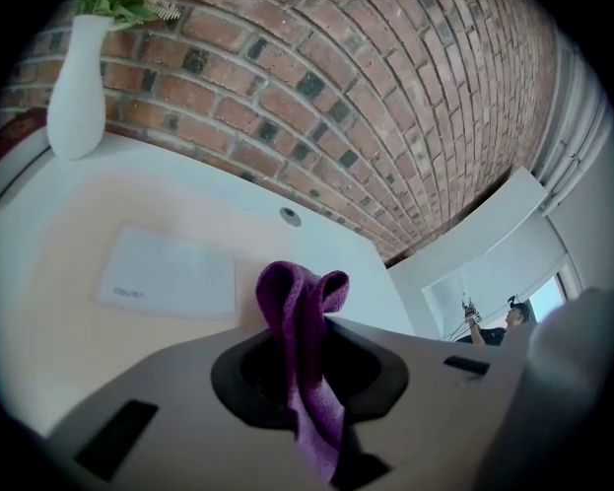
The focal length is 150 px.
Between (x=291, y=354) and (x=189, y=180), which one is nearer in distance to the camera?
(x=291, y=354)

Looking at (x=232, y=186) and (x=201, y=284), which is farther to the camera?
(x=232, y=186)

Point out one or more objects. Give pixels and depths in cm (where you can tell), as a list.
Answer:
- brick wall (384, 113)
- board (59, 251)
- white label (169, 275): 13.0 cm

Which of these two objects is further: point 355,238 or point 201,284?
point 355,238

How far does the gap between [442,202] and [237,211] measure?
0.965 m

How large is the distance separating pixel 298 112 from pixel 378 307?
522mm

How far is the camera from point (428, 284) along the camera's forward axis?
2.872 ft

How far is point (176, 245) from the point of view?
0.152 m

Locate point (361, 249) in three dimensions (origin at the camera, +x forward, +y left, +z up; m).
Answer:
(0.537, -0.202, -0.016)

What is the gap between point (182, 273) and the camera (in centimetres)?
14.3

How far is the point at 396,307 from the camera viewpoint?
48.0 centimetres

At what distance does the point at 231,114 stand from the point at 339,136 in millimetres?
235

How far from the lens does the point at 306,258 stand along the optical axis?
30.5cm

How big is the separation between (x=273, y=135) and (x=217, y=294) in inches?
12.18

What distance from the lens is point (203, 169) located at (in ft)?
0.811

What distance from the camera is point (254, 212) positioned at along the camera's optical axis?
279 mm

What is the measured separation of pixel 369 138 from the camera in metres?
0.311

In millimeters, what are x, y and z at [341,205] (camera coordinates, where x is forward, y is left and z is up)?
(494, -118, 137)
